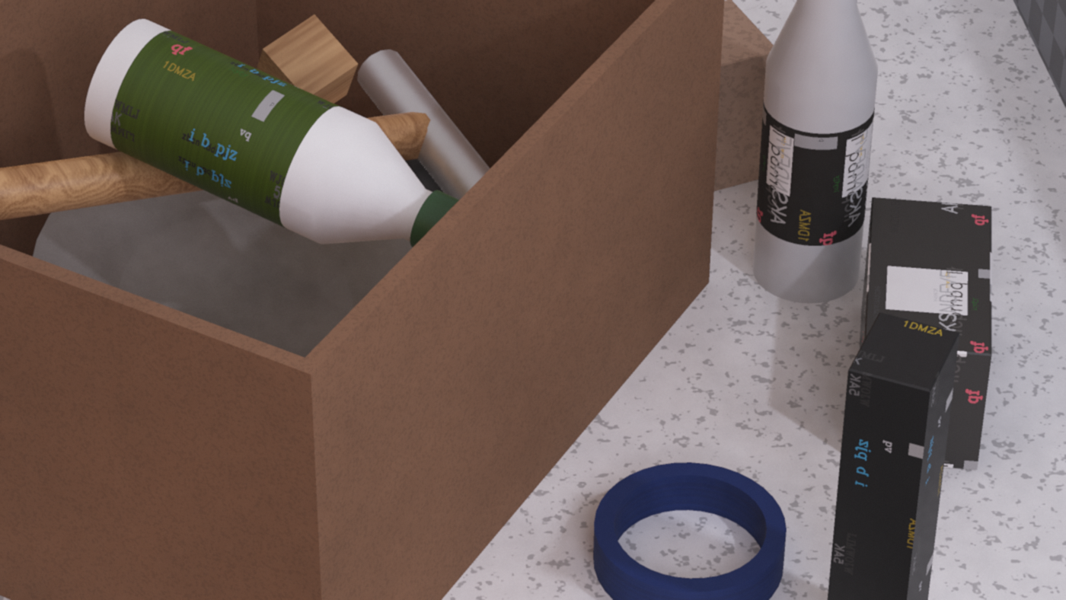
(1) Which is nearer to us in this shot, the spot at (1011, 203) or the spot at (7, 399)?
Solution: The spot at (7, 399).
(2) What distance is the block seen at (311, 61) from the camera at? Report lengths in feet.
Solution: About 5.1 feet.
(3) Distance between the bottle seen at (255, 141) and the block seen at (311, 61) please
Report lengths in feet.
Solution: About 0.3 feet.
